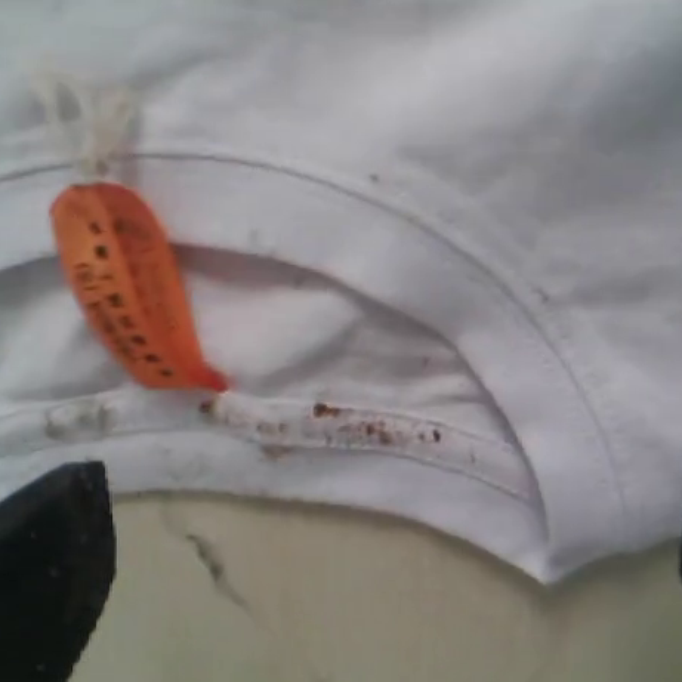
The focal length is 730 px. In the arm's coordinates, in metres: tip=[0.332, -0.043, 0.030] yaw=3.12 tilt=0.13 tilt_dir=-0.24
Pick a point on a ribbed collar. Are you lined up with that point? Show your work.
Ribbed collar: pixel (414, 280)
Spot straight below the gripper: (427, 408)
Offset right in the image ≈ -0.003 m
Offset up in the image ≈ 0.029 m
Image right, in the arm's axes = (cos(yaw), sin(yaw)) = (cos(3.12), sin(3.12)) = (-1.000, 0.022)
Image up, in the arm's axes = (-sin(yaw), cos(yaw)) = (-0.022, -1.000)
Move = offset right × image right + offset up × image up = -0.003 × (-1.000, 0.022) + 0.029 × (-0.022, -1.000) = (0.002, -0.029) m
Target = tip + move = (0.332, -0.043) + (0.002, -0.029) = (0.334, -0.072) m
Distance to move = √(0.002² + (-0.029)²) = 0.029 m
Lined up (within 0.02 m)? 0.029 ≥ 0.02, so no
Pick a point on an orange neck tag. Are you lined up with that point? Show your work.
Orange neck tag: pixel (126, 289)
Spot straight below the gripper: (427, 408)
Offset right in the image ≈ -0.058 m
Offset up in the image ≈ 0.029 m
Image right, in the arm's axes = (cos(yaw), sin(yaw)) = (cos(3.12), sin(3.12)) = (-1.000, 0.022)
Image up, in the arm's axes = (-sin(yaw), cos(yaw)) = (-0.022, -1.000)
Move = offset right × image right + offset up × image up = -0.058 × (-1.000, 0.022) + 0.029 × (-0.022, -1.000) = (0.057, -0.030) m
Target = tip + move = (0.332, -0.043) + (0.057, -0.030) = (0.389, -0.073) m
Distance to move = √(0.057² + (-0.030)²) = 0.064 m
Lined up (within 0.02 m)? 0.064 ≥ 0.02, so no
